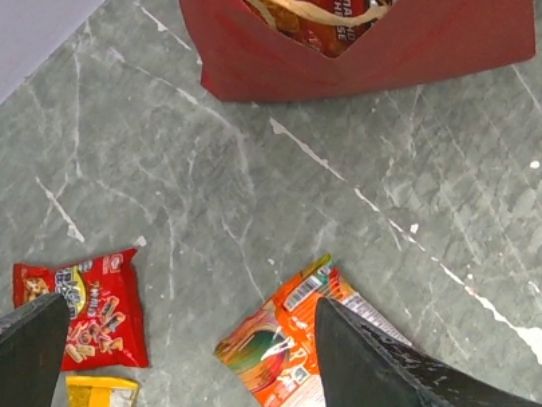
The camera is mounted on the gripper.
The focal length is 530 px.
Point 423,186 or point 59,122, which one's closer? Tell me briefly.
Point 423,186.
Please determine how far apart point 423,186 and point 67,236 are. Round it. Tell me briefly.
36 centimetres or so.
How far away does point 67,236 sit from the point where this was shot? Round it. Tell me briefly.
Looks like 54 centimetres.
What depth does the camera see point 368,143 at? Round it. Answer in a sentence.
That's 51 centimetres.
